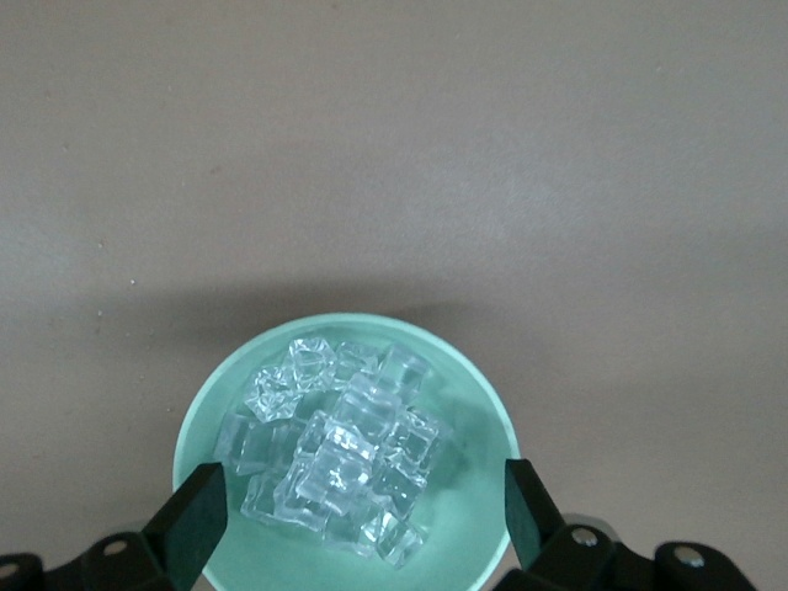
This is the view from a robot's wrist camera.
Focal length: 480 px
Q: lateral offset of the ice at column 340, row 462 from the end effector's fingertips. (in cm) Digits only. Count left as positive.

1.4

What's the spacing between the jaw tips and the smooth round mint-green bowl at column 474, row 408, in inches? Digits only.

2.2

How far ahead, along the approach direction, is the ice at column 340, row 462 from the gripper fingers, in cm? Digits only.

4.5

